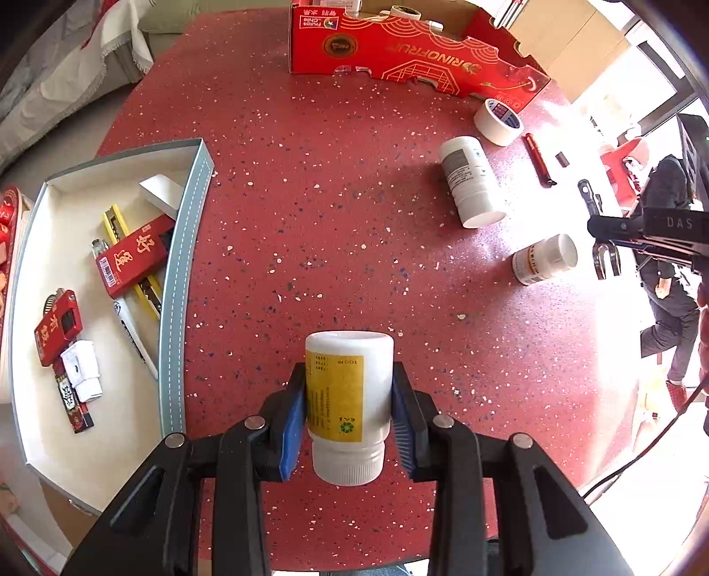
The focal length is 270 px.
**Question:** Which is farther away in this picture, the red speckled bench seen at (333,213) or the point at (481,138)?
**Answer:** The point at (481,138)

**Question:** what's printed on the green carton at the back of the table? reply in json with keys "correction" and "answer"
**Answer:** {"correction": "the carton at the back is red, not green", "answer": "gold lettering and patterns, plus a small white-edged label"}

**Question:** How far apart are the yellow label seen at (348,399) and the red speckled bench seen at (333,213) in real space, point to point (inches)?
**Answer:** Around 5.4 inches

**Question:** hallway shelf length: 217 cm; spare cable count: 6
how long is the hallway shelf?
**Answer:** the hallway shelf is 217 cm long.

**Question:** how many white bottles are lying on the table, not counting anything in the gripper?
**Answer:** two bottles

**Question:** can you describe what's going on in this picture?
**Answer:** a black gripper is holding a white bottle upside down over a red speckled table. there's a shallow tray of small items on the left, a red carton at the back, and more white bottles and a roll of tape on the right. a person is partly visible in the background at the right edge.

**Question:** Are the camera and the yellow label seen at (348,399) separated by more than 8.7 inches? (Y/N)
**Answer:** N

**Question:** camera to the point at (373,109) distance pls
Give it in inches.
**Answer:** Around 8.3 inches

